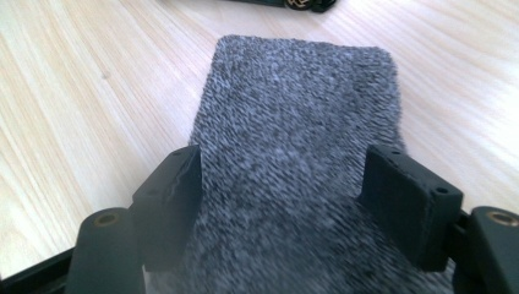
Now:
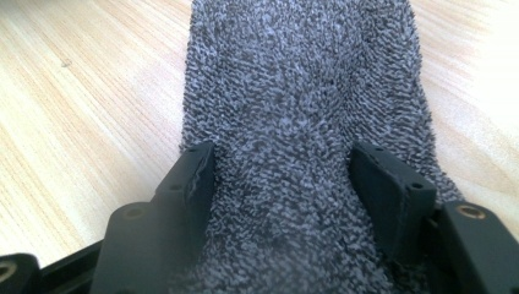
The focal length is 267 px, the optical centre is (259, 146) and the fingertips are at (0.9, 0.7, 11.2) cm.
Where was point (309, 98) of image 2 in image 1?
[299, 135]
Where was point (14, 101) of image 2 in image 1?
[59, 102]
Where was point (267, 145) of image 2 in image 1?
[262, 167]
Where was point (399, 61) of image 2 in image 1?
[384, 111]
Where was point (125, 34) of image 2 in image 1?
[158, 56]
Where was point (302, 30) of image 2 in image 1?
[302, 80]
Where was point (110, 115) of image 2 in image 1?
[137, 128]
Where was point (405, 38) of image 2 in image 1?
[389, 93]
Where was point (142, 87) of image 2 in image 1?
[166, 105]
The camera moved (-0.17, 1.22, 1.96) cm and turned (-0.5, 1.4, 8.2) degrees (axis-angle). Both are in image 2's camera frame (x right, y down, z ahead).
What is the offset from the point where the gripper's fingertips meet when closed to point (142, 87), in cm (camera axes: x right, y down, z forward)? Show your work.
In image 1: (166, 105)
Lens distortion: small
Without the rotation = (166, 105) rotated by (0.5, -1.4, -8.2) degrees = (153, 117)
Disparity in y = 117 - 87 = 30 px
Pixels from centre = 117 - 146 = -29 px
Depth = (focal length · move down - pixels from centre · move ahead) / disparity = (267 · 1.22 - (-29) · 1.96) / 30 = (325.74 - (-56.84)) / 30 = 382.58 / 30 = 12.8 cm
Right of the camera = (x - centre x) · depth / focal length = (142 - 259) · 12.8 / 267 = -5.6 cm
Down from the camera = (y - centre y) · depth / focal length = (87 - 146) · 12.8 / 267 = -2.8 cm
Offset = (right, down, depth) - fingertips = (-5.6, -2.8, 12.8) - (0.9, 0.7, 11.2) = (-6.5, -3.5, 1.6) cm
Between the fingers? no
